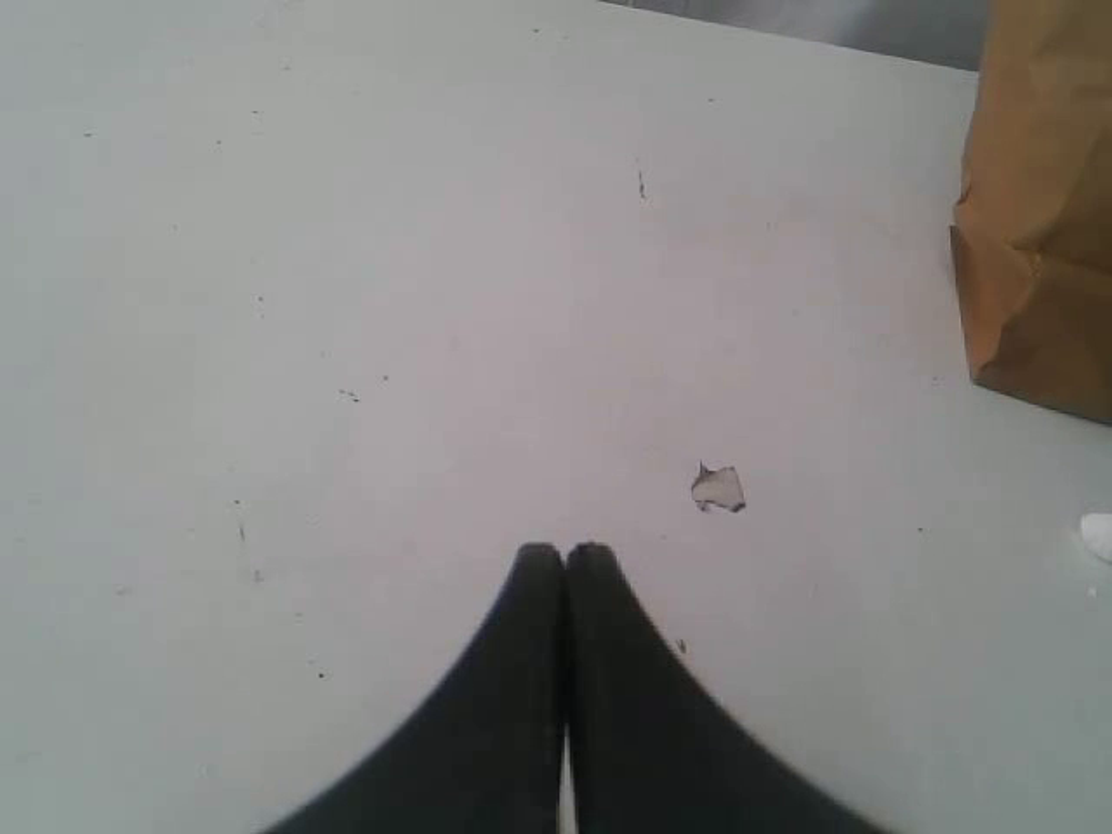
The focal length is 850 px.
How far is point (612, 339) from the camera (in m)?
0.371
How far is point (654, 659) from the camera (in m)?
0.086
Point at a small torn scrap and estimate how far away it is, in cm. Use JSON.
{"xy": [716, 489], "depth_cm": 31.8}
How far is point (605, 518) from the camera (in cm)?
29.9
